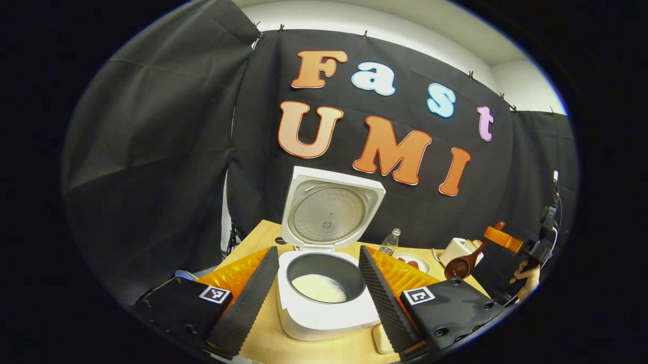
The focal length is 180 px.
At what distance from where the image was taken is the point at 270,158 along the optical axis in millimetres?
907

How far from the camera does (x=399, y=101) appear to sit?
728 mm

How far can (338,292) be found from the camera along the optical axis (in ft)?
1.25

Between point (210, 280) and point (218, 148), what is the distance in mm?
891

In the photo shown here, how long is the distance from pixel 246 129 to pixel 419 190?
1006 mm

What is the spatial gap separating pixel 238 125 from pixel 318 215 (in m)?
0.77

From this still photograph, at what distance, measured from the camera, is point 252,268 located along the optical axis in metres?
0.10

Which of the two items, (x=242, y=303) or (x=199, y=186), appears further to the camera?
(x=199, y=186)

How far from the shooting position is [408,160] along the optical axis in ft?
2.57

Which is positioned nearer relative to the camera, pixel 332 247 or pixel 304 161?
pixel 332 247

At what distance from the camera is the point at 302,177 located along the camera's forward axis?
0.34m

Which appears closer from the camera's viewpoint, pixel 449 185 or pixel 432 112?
pixel 432 112

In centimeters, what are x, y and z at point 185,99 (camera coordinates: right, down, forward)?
(-54.6, -37.3, 44.5)

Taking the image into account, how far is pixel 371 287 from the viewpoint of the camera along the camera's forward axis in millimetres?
103

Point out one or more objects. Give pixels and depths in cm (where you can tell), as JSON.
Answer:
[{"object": "light wooden bench", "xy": [319, 350]}, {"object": "white rice cooker", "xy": [324, 302], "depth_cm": 25.8}]

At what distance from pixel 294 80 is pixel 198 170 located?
2.324 feet

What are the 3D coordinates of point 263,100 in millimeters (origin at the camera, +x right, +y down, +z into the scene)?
(-328, -511, 817)

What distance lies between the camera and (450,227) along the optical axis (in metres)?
0.83
